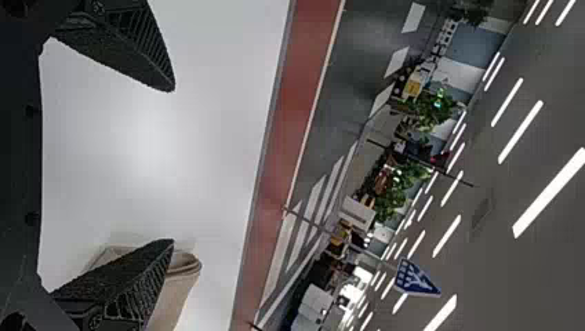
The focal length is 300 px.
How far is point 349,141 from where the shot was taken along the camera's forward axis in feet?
19.24

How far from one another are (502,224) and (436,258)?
273.5 cm

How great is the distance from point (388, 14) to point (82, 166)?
15.971ft

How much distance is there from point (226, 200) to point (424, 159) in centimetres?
946.1

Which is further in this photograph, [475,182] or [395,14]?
[475,182]

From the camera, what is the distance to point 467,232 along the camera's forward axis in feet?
19.11

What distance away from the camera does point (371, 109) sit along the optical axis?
648.1 centimetres

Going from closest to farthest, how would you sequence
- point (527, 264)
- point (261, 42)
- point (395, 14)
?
1. point (261, 42)
2. point (527, 264)
3. point (395, 14)

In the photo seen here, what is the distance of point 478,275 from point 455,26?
382.04 inches

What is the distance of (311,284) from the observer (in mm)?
9031

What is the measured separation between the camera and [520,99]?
621.5cm

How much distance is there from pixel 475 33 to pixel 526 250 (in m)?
9.86

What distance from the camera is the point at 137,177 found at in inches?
13.50

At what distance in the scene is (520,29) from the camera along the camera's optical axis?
9.15 metres

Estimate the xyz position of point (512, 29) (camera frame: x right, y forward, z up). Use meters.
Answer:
(7.555, 10.158, 4.636)

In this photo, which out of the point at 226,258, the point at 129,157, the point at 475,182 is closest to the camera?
the point at 129,157

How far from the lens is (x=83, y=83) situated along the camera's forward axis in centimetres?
24.6

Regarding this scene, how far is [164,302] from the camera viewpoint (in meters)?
0.48

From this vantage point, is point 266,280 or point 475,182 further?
point 475,182

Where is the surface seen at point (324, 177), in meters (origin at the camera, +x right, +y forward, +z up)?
(0.564, 5.255, -0.226)

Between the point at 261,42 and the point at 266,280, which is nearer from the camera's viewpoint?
the point at 261,42

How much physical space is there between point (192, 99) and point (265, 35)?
15.9 cm

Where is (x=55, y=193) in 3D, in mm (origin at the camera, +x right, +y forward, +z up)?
(-213, 266, -27)
